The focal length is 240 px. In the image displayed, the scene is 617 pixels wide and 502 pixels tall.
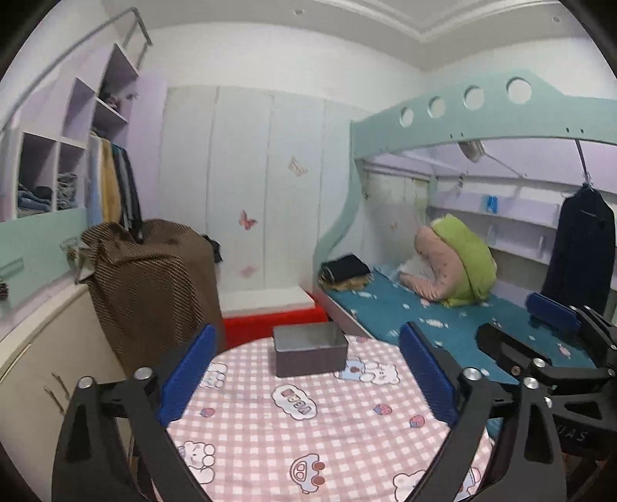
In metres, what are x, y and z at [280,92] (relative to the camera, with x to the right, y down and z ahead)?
(-0.213, -1.230, 1.446)

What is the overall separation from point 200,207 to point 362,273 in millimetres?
1218

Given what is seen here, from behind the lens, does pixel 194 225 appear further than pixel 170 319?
Yes

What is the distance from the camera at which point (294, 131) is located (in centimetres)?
155.8

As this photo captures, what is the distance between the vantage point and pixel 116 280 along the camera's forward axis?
70.1 centimetres

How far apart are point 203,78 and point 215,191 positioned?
2.902 feet

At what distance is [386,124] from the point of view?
4.212 ft

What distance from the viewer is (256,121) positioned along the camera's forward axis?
1.450 meters

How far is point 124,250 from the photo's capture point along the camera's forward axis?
75.3cm

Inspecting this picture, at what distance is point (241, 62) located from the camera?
128.3cm

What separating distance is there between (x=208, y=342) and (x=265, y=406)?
0.331 meters

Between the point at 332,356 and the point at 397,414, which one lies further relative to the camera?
the point at 332,356

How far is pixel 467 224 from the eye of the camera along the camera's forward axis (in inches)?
67.29

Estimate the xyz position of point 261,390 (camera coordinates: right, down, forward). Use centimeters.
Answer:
(-9.0, 24.8, 39.3)

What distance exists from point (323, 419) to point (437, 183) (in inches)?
92.81

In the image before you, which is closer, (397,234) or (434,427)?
(434,427)

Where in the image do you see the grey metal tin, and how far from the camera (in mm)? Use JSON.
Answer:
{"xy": [311, 353], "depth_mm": 432}

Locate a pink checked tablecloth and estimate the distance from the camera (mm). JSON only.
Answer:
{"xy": [328, 425], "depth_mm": 318}

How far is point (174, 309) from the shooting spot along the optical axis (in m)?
0.776
